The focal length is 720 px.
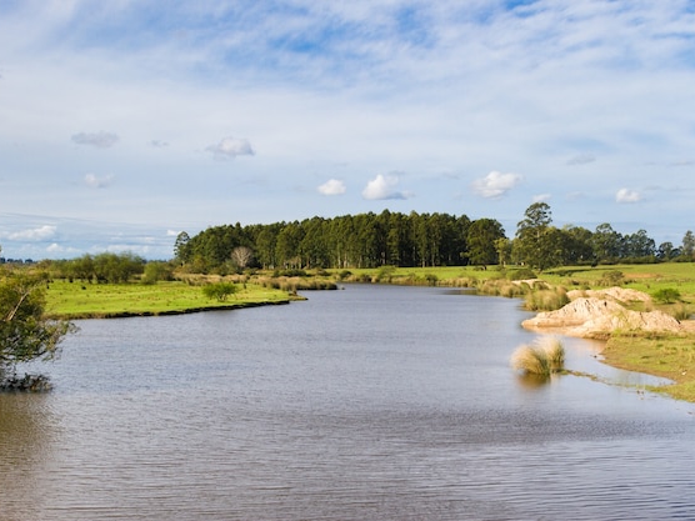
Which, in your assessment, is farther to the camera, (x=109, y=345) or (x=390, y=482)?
(x=109, y=345)

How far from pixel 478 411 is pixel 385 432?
424 centimetres

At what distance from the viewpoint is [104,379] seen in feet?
93.1

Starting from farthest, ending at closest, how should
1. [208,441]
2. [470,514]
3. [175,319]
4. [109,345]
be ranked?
[175,319], [109,345], [208,441], [470,514]

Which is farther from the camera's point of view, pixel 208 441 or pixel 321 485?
pixel 208 441

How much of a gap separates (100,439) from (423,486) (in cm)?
896

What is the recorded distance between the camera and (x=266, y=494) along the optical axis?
1477cm

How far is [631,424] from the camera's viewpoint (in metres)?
21.0

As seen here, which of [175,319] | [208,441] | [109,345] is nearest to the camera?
[208,441]

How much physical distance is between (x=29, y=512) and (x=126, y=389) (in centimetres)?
1296

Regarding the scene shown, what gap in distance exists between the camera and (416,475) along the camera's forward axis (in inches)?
632

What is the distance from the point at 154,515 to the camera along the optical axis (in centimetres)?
1347

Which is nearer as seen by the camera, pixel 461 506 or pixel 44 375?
pixel 461 506

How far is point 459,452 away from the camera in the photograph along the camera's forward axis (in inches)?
706

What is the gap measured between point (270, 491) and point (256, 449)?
333cm

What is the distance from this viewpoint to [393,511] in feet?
45.4

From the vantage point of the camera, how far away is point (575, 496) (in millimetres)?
14660

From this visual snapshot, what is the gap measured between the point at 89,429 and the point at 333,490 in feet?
28.2

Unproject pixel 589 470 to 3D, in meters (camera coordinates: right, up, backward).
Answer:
(5.48, -4.76, -16.39)

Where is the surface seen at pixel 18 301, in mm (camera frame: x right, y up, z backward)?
(-11983, -1501, -26022)

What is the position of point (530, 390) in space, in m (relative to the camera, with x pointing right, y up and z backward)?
(6.81, -4.83, -26.86)

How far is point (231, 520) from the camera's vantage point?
13315 mm

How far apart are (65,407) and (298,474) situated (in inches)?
410
